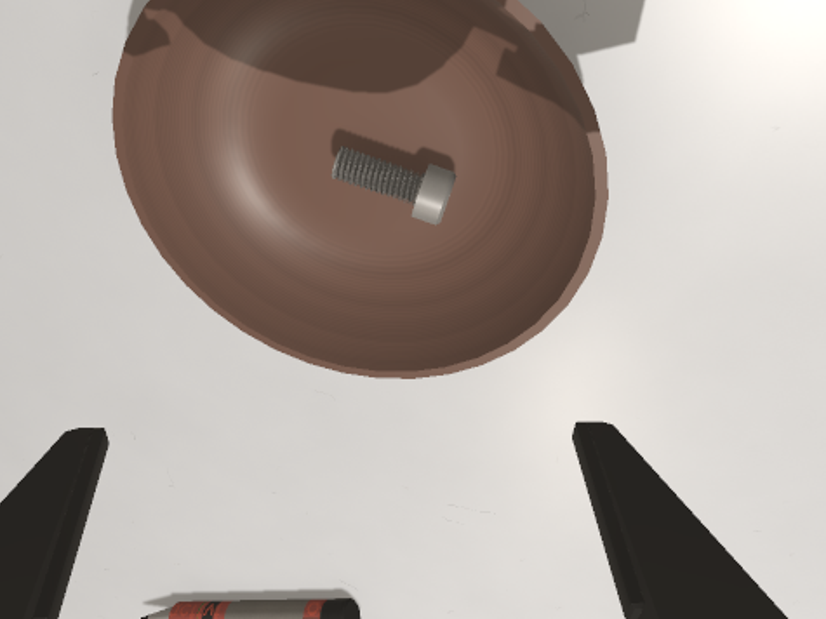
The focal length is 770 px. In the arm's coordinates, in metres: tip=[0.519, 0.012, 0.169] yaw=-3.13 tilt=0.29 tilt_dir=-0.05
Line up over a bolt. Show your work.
Bolt: at (397, 181)
Spot straight below the gripper: (457, 133)
Error right in the image ≈ -0.014 m
Error up in the image ≈ -0.012 m
Image right, in the arm's axes = (cos(yaw), sin(yaw)) = (cos(-3.13), sin(-3.13)) = (-1.000, -0.012)
Image up, in the arm's axes = (-sin(yaw), cos(yaw)) = (0.012, -1.000)
Move = error right × image right + error up × image up = -0.014 × (-1.000, -0.012) + (-0.012) × (0.012, -1.000) = (0.014, 0.012) m
Target = tip + move = (0.519, 0.012) + (0.014, 0.012) = (0.533, 0.024) m
Distance to move = √(0.014² + 0.012²) = 0.018 m
Lined up already (within 0.02 m)? 0.018 < 0.02, so yes
